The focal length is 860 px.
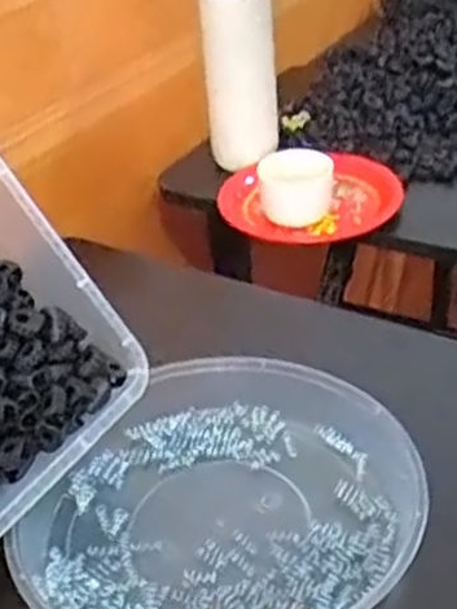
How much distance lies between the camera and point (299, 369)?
57.4 centimetres

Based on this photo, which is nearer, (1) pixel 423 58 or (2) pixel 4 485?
(2) pixel 4 485

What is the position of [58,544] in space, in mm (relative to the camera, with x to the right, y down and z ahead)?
(-100, 142, 498)

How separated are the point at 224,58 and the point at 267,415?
413 mm

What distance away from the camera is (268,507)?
51.5 centimetres

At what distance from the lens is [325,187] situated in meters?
0.814

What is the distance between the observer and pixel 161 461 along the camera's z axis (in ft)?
1.816

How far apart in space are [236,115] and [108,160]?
14.7 centimetres

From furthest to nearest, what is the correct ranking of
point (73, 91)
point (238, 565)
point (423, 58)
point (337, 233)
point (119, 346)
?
1. point (423, 58)
2. point (73, 91)
3. point (337, 233)
4. point (119, 346)
5. point (238, 565)

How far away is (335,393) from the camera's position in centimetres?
56.1

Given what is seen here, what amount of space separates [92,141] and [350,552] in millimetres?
579

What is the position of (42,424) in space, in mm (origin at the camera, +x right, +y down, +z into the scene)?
(-105, 67, 480)

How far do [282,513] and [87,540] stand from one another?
11.8 centimetres

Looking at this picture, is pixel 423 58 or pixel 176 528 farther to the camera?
pixel 423 58

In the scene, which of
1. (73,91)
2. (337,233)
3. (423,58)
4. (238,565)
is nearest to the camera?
(238,565)

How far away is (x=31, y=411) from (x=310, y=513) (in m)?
0.174

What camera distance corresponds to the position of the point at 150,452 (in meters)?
0.560

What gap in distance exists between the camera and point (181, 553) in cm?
48.6

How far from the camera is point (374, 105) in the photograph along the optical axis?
94.0 cm

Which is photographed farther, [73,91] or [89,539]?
[73,91]

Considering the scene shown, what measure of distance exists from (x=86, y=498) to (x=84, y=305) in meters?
0.120

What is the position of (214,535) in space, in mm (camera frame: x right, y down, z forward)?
(-9, 136, 495)

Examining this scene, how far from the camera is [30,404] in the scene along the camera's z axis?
0.483 meters
